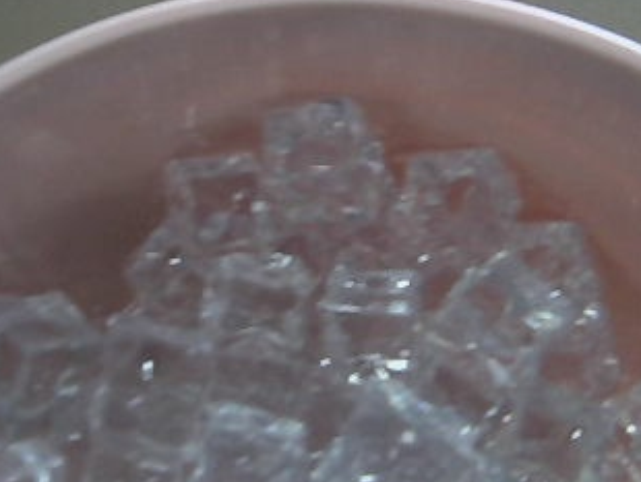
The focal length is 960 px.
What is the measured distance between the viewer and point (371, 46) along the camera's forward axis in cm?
15.2

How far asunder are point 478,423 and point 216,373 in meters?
0.052

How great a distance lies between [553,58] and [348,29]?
1.19 inches

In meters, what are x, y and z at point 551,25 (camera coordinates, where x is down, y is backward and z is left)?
(-0.030, -0.136, -0.032)

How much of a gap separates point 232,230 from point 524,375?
6.3cm

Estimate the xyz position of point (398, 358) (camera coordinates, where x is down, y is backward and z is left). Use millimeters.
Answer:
(23, -192, -15)

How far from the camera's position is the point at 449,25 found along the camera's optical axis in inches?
5.54

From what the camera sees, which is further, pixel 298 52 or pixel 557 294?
pixel 557 294

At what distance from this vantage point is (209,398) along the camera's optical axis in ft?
0.630

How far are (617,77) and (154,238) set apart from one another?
99mm

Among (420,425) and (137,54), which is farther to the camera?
(420,425)

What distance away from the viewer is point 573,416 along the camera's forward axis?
198 mm

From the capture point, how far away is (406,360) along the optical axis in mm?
192

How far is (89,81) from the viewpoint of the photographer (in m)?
0.144

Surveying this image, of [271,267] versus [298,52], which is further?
[271,267]

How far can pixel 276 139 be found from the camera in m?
0.183

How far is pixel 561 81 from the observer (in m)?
0.151

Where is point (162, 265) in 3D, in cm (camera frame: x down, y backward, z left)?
(0.5, -19.8, 3.3)

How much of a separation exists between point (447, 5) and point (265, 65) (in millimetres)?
36

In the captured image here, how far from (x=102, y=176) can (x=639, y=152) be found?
0.313ft

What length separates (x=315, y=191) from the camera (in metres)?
0.189
